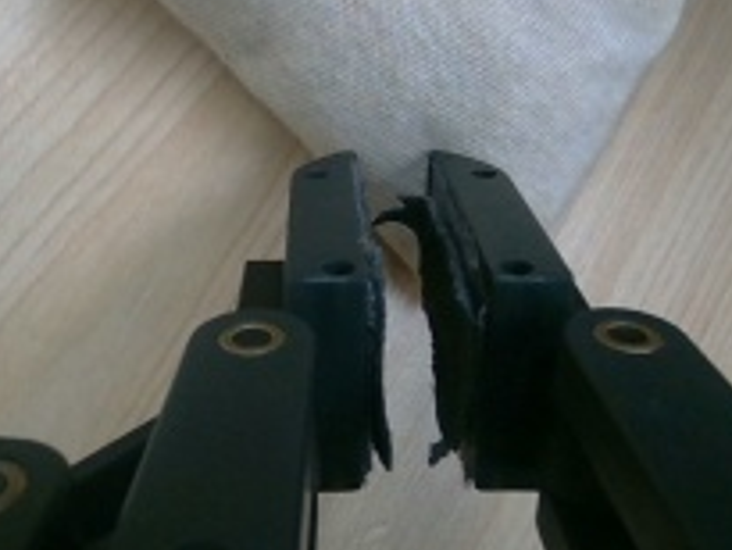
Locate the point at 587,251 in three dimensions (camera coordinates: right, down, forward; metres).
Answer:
(0.038, -0.004, 0.135)

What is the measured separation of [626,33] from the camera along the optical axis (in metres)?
0.13

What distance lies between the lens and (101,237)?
109 millimetres

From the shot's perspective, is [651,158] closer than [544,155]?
No

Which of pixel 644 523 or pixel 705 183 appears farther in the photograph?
pixel 705 183

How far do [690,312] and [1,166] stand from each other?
117 millimetres

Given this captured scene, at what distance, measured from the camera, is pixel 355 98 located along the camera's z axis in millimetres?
105

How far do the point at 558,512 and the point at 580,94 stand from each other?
0.07m

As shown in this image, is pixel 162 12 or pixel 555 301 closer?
pixel 555 301

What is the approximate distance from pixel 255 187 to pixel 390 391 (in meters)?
0.04

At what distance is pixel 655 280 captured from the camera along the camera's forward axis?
14.0 cm

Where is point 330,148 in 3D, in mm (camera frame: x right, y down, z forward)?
(-5, -18, 108)

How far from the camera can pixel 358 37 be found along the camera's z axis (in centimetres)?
10.3

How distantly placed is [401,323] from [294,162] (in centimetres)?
2.9

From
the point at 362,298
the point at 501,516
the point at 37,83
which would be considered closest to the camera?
the point at 362,298

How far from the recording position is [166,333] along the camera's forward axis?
0.366ft

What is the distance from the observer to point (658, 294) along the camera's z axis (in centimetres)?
14.0

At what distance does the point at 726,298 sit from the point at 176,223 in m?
0.10

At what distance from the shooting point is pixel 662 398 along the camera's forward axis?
64 mm

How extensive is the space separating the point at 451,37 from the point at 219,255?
4.6 centimetres

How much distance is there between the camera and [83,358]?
108 millimetres

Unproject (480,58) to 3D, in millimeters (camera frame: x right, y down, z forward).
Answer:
(16, -31, 109)

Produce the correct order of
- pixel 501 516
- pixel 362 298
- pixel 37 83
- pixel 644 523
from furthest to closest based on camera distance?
pixel 501 516, pixel 37 83, pixel 362 298, pixel 644 523
